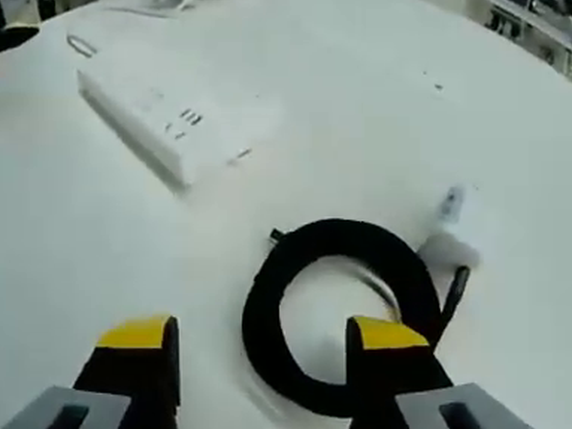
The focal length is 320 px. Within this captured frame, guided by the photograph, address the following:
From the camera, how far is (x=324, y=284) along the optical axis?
16.1cm

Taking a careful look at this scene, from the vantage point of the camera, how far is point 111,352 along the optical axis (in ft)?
0.26

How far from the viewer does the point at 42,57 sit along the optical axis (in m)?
0.32

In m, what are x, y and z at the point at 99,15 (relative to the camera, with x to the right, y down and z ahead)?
(-0.346, -0.365, 0.424)

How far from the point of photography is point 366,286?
16.1 centimetres

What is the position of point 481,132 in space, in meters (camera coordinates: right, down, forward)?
(0.201, -0.077, 0.268)

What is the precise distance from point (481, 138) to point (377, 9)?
419mm

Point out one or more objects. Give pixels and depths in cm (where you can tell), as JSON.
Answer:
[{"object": "white charger plug", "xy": [445, 227], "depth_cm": 14.7}, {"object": "black coiled cable", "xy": [338, 313]}, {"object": "power strip", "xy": [169, 118], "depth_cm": 19.1}]

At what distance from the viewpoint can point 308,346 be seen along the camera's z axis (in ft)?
0.46

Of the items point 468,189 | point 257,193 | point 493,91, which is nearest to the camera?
point 468,189

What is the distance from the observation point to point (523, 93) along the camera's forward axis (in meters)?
0.36

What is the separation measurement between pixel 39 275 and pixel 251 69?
10.46 inches

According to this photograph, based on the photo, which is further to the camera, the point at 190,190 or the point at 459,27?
the point at 459,27

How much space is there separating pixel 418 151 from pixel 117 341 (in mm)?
240

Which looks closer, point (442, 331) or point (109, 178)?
point (442, 331)

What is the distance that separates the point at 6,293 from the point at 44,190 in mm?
86

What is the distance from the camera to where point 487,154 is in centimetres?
24.7

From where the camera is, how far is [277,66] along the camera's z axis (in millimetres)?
303
